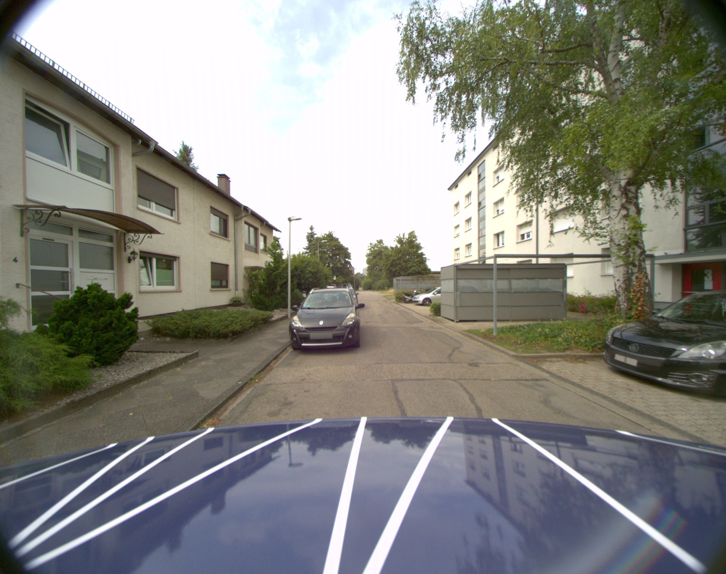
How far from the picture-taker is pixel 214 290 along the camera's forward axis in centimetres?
1306

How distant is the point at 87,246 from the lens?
6339mm

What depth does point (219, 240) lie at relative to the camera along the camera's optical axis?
13322 mm

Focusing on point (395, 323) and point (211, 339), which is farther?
point (395, 323)

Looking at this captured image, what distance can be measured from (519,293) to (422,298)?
9.69 metres

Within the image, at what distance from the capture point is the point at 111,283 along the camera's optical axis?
696 centimetres

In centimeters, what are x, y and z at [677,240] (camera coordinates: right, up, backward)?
(1177, 185, -957)

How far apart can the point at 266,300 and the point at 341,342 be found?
309 inches

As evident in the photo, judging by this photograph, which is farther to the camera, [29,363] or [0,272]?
[0,272]

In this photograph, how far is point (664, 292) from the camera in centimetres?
1000

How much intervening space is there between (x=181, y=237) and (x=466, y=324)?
39.8ft

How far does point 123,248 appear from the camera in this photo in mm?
7130

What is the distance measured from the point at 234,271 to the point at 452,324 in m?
12.3

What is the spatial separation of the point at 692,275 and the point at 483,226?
17.1 m

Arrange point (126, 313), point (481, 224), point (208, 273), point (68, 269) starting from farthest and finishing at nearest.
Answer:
point (481, 224) → point (208, 273) → point (68, 269) → point (126, 313)

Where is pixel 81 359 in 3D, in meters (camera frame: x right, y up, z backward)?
(-4.04, -0.99, -3.63)

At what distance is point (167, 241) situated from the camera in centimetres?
973

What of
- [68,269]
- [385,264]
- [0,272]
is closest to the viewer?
[0,272]

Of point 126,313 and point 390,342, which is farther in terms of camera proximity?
point 390,342

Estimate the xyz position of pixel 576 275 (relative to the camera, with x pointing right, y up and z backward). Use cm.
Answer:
(1170, 79, -1405)

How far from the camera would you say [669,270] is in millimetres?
9871

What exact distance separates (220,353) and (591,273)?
17.0m

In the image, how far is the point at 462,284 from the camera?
997 cm
